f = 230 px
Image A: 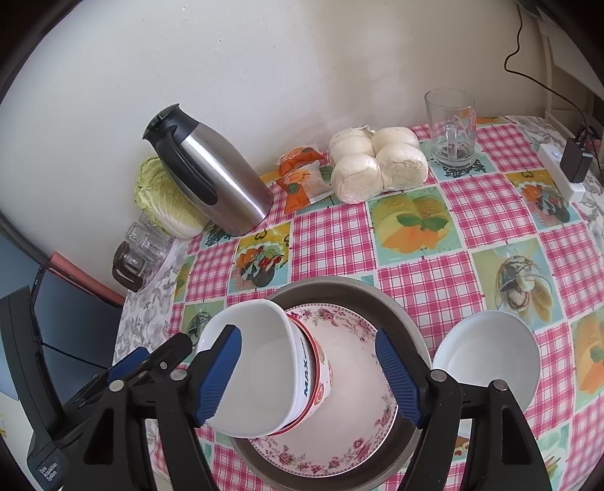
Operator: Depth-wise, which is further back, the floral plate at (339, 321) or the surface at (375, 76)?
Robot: the surface at (375, 76)
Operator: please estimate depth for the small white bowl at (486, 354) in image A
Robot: 6.4 inches
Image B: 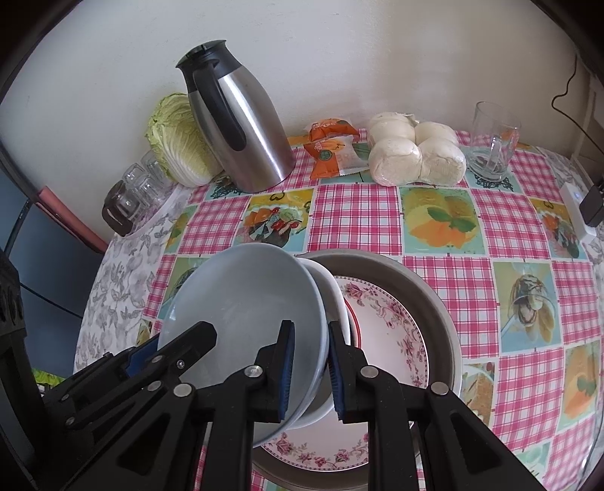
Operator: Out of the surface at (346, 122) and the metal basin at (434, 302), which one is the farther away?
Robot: the surface at (346, 122)
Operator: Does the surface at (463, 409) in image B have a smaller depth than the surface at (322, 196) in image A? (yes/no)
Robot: yes
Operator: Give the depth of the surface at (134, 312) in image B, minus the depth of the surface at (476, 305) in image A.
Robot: 5.6 inches
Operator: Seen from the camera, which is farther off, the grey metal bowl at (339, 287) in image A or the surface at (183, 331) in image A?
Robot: the surface at (183, 331) in image A
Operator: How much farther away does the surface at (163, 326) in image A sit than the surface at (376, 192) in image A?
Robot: 4.1 inches
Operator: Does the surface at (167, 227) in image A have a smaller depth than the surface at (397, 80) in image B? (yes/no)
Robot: no
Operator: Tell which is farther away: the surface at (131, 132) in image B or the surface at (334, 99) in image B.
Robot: the surface at (131, 132) in image B
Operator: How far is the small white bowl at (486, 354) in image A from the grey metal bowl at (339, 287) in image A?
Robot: 6.7 inches
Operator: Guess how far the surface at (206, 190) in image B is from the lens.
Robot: 17.6 inches
